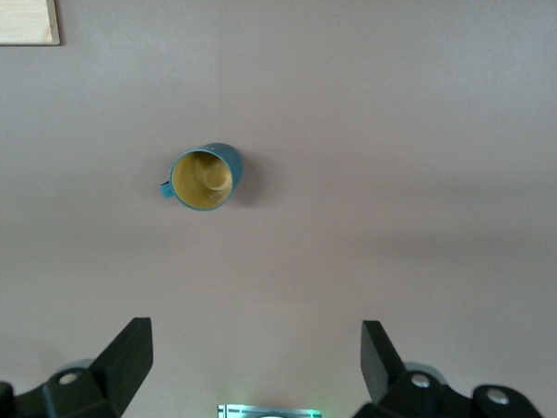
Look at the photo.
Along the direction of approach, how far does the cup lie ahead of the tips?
roughly 39.8 cm
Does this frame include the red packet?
no
